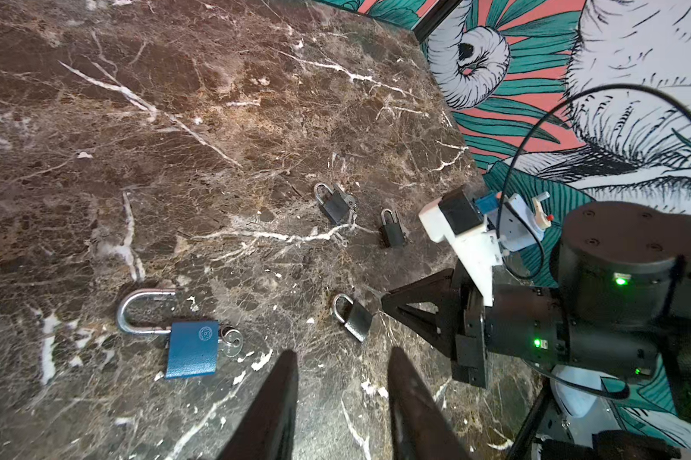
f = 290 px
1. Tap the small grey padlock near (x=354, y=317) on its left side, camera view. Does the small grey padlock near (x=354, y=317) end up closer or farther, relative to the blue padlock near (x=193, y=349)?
farther
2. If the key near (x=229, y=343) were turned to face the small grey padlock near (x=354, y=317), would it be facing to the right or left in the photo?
right
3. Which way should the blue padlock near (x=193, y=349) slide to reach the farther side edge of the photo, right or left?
right
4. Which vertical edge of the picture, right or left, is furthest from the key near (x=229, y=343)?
right
